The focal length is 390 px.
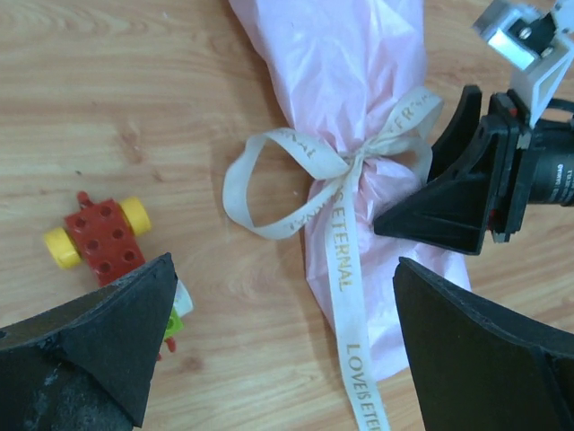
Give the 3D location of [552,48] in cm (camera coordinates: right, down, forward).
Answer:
(15.1, -9.5, 21.9)

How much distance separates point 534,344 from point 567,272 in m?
0.52

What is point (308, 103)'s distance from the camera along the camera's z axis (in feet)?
0.99

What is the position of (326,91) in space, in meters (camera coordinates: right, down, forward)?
(0.030, -0.096, 0.302)

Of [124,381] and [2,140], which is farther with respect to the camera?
[2,140]

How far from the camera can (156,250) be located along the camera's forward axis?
0.935 ft

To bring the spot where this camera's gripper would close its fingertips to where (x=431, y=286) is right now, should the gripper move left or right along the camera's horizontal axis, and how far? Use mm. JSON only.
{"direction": "right", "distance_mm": 43}

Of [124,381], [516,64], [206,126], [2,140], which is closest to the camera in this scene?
[124,381]

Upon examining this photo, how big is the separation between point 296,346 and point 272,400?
0.149ft

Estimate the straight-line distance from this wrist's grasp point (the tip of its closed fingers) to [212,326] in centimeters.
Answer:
16.6

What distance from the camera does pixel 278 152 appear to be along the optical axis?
1.125ft

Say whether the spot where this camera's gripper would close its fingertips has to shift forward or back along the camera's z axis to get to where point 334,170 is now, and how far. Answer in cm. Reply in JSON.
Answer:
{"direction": "forward", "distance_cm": 13.8}

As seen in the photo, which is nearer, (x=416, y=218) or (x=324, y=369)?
(x=416, y=218)

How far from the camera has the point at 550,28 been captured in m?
0.22

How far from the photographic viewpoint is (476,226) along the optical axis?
27.5 cm

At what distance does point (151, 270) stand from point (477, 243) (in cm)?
23.8

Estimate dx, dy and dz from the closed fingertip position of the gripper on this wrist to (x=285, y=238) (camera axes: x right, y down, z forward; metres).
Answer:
(0.000, 0.001, 0.182)

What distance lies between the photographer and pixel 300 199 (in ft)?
1.13

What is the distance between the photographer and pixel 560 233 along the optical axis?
0.49 m

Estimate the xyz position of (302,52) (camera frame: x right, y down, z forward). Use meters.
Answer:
(0.012, -0.121, 0.289)

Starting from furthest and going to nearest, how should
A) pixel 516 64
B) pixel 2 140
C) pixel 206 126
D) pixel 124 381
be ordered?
1. pixel 206 126
2. pixel 2 140
3. pixel 516 64
4. pixel 124 381

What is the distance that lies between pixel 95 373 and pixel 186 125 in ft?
0.83

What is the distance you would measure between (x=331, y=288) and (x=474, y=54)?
379mm

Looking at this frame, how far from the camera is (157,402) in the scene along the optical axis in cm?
26.7

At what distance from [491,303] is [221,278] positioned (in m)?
0.23

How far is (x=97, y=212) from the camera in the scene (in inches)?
9.64
